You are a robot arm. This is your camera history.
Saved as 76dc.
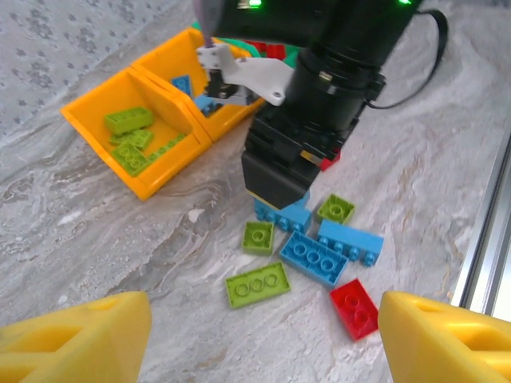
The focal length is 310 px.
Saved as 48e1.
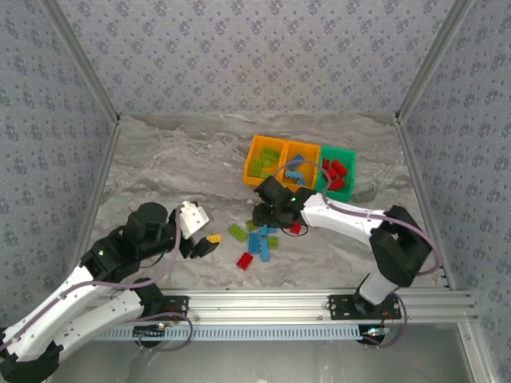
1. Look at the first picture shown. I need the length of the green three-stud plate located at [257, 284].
2.5 inches.
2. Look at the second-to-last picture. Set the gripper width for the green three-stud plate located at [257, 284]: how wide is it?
1.3 inches.
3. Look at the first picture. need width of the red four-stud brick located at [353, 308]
1.3 inches.
